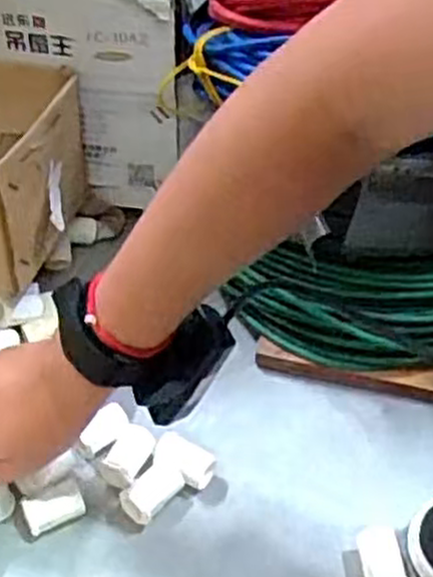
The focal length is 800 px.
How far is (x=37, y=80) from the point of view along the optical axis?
0.640 metres

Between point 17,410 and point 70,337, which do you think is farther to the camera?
point 17,410

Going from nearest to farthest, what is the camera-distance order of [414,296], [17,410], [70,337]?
1. [70,337]
2. [17,410]
3. [414,296]

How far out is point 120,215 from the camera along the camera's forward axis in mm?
719

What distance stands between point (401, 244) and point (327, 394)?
12.6 cm

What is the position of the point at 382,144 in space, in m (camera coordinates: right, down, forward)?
(0.064, -0.055, 0.313)

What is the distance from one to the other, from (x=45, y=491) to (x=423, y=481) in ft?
0.821

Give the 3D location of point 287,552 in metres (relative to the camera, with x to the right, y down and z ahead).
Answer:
(0.044, 0.167, 0.516)

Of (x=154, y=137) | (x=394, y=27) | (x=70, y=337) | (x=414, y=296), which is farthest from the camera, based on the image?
(x=154, y=137)

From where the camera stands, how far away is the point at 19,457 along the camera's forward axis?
477 mm

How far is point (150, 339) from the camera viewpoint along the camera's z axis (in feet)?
1.353

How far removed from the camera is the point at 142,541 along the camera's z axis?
0.514 meters

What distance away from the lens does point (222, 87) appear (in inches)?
21.42

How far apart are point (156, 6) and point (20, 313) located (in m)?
0.256

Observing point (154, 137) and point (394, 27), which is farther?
point (154, 137)

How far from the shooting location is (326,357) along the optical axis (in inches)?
23.86

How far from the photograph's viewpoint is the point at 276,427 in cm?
58.0

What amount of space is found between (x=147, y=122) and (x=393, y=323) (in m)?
0.260

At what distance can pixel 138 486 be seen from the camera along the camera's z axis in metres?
0.523

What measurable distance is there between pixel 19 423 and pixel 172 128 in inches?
11.96

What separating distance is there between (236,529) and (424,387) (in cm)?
17.8

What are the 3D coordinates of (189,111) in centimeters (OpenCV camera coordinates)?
(-2.2, -14.5, 65.4)

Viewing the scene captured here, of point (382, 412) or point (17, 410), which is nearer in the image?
point (17, 410)
